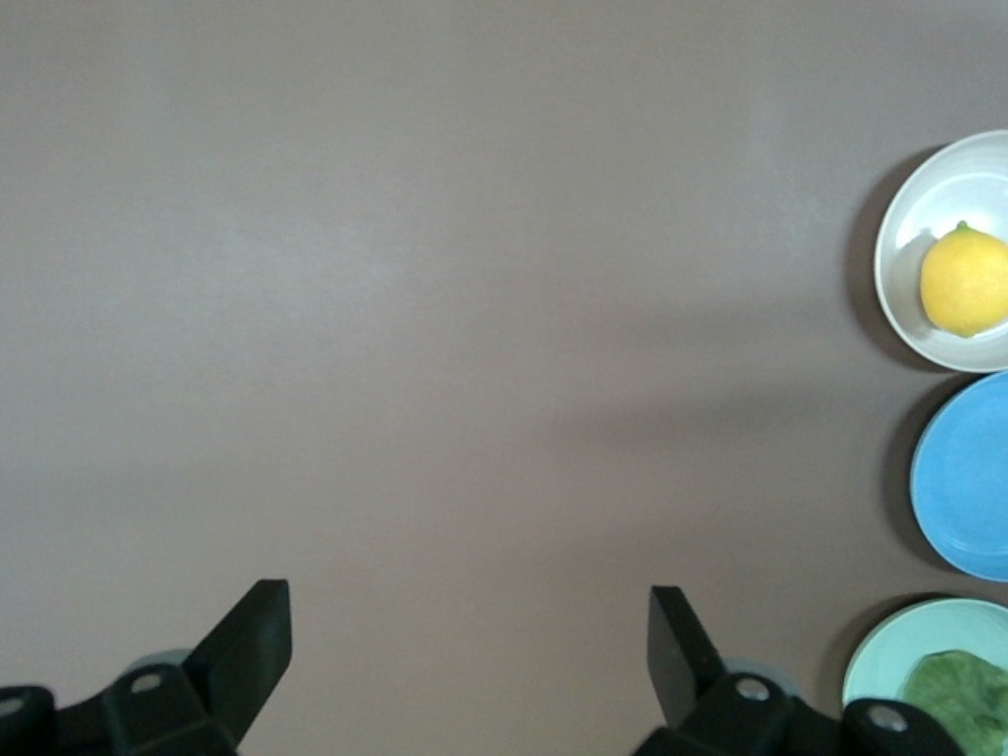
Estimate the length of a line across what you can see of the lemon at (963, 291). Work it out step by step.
Actual size ≈ 9.1 cm
Edges: (963, 222), (963, 336)
Apparent size = 336 − 222 = 114 px
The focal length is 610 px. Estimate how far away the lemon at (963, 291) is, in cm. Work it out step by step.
Depth = focal length × actual size ÷ apparent size = 610 × 9.1 ÷ 114 = 48.7 cm
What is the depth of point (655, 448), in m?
0.553
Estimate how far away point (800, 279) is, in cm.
53.2
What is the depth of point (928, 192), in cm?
51.6
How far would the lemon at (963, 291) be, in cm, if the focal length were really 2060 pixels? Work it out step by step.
Depth = focal length × actual size ÷ apparent size = 2060 × 9.1 ÷ 114 = 164.4 cm
